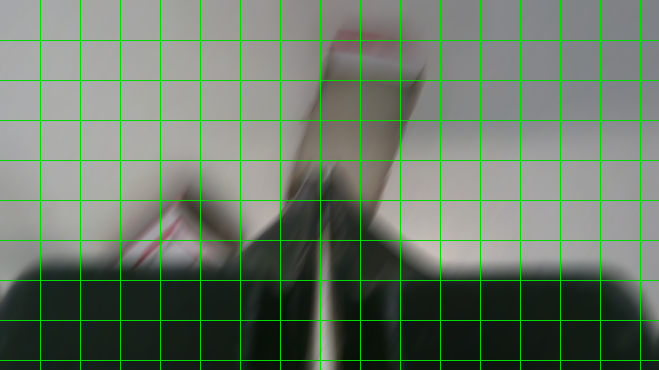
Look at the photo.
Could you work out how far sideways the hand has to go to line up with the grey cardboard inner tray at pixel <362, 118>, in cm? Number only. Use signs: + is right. 1.6
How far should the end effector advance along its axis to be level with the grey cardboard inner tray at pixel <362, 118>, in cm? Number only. 3.0
